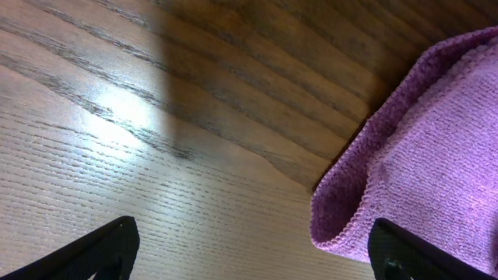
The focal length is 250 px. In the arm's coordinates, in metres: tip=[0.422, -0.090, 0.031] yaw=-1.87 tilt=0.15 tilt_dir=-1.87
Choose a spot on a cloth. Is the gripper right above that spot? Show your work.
Cloth: pixel (412, 175)
Spot straight below the gripper: (237, 173)
Error right in the picture ≈ 0.085 m
Error up in the picture ≈ 0.003 m
Picture right, in the arm's axes = (cos(yaw), sin(yaw)) = (cos(-1.87), sin(-1.87)) = (-0.295, -0.956)
Picture up, in the arm's axes = (-sin(yaw), cos(yaw)) = (0.956, -0.295)
Move = error right × picture right + error up × picture up = 0.085 × (-0.295, -0.956) + 0.003 × (0.956, -0.295) = (-0.022, -0.082) m
Target = tip + move = (0.422, -0.090) + (-0.022, -0.082) = (0.400, -0.172) m
Length of the move = √((-0.022)² + (-0.082)²) = 0.085 m
Lined up (within 0.02 m)? 0.085 ≥ 0.02, so no
